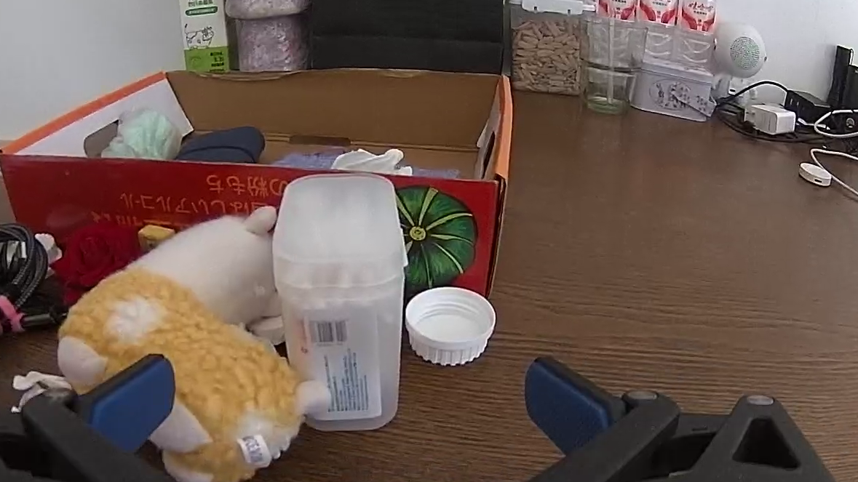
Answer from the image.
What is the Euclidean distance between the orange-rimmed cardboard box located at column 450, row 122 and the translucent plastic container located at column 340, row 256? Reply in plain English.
31.8 cm
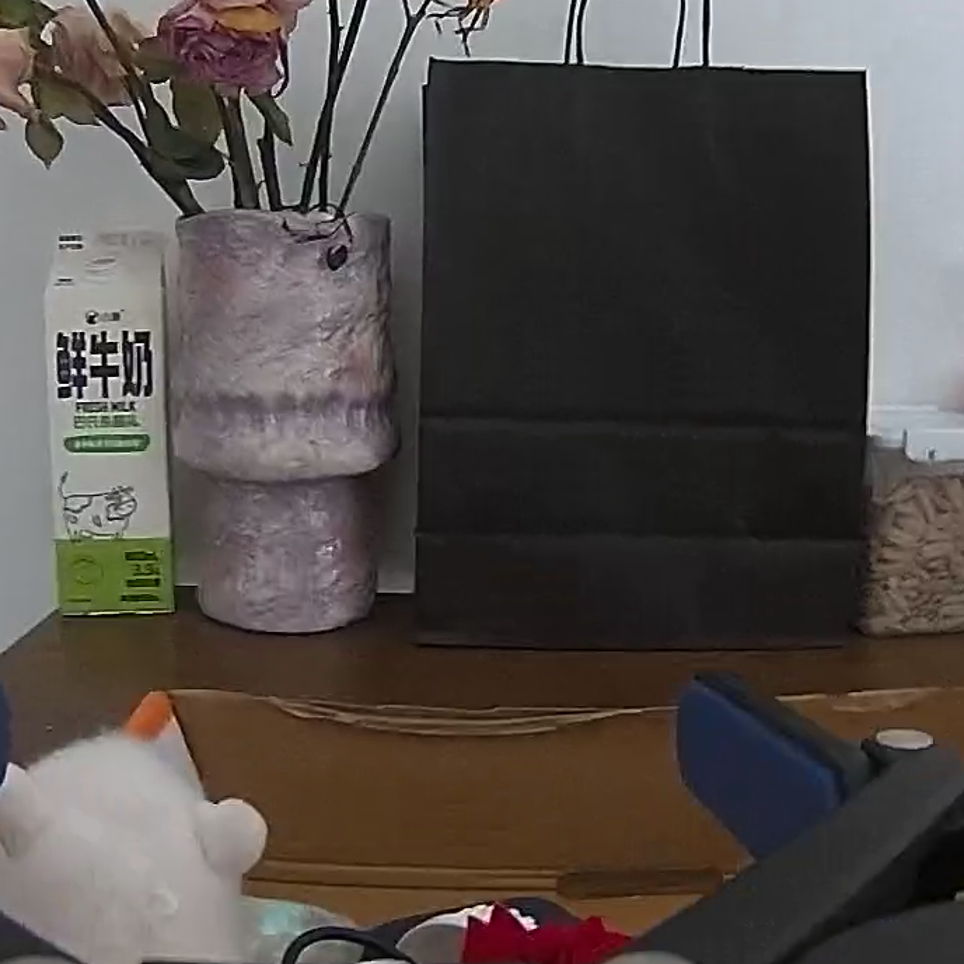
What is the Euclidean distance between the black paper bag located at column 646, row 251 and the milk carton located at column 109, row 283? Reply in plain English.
31.0 cm
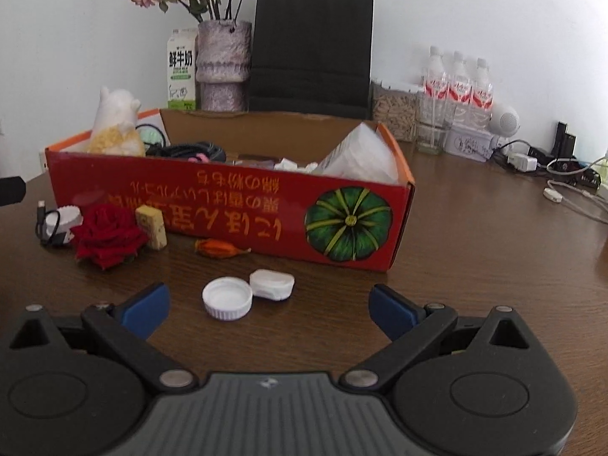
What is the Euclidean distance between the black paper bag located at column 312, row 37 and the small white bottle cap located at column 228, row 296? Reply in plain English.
58.1 cm
